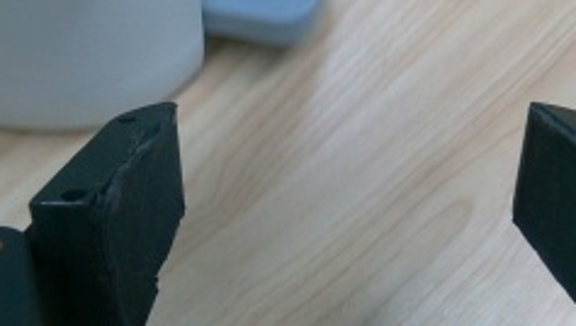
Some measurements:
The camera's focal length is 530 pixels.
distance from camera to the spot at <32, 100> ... 16.3 cm
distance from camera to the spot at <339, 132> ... 18.2 cm
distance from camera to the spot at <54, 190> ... 7.5 cm
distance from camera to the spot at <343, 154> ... 17.8 cm
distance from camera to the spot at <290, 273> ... 15.8 cm
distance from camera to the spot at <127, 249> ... 8.1 cm
